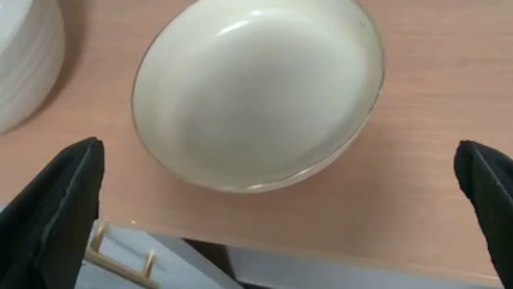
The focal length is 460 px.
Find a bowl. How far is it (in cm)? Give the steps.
Location: (258, 78)
Edges: (134, 85), (381, 85)
Size in the image = 381 - 134 = 247 px
Actual size ≈ 13.4 cm
Distance from the camera = focal length × actual size / size in the image = 460 × 13.4 / 247 = 25.0 cm
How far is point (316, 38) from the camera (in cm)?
26.8
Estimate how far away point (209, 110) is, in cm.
26.4
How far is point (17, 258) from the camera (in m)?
0.081
